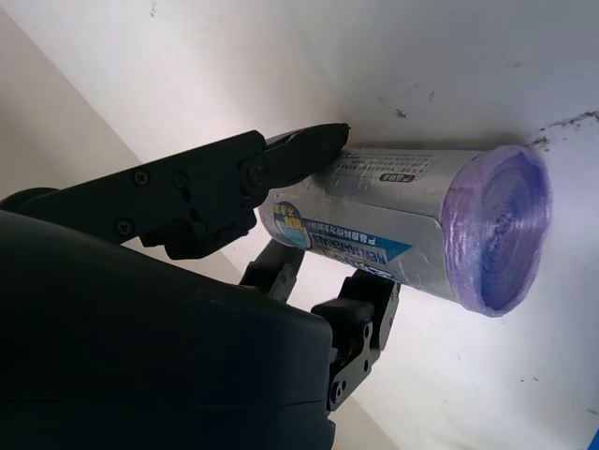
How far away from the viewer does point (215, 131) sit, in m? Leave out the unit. 0.248
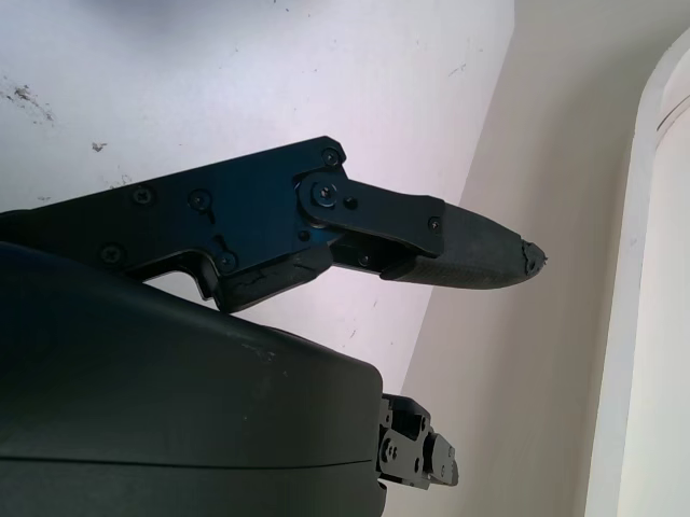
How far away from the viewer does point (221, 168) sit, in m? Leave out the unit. 0.077
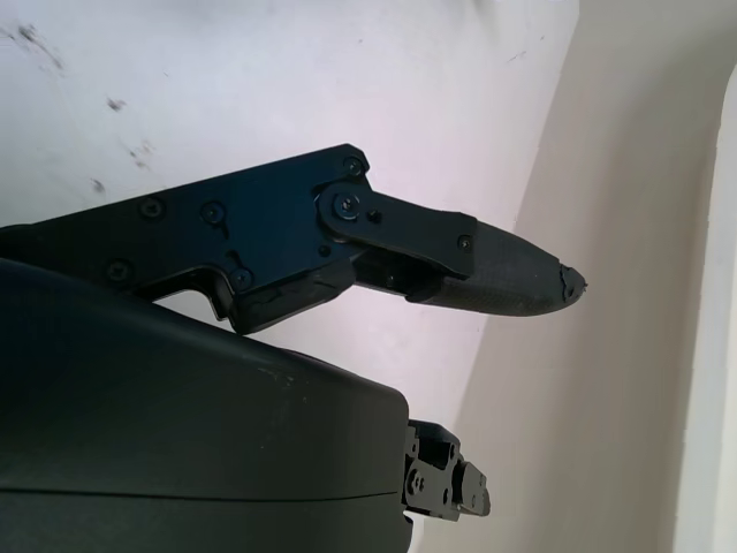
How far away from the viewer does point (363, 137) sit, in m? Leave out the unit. 0.250
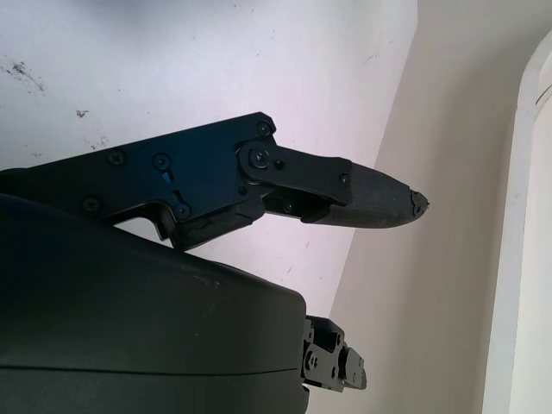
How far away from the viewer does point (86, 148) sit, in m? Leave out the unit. 0.160
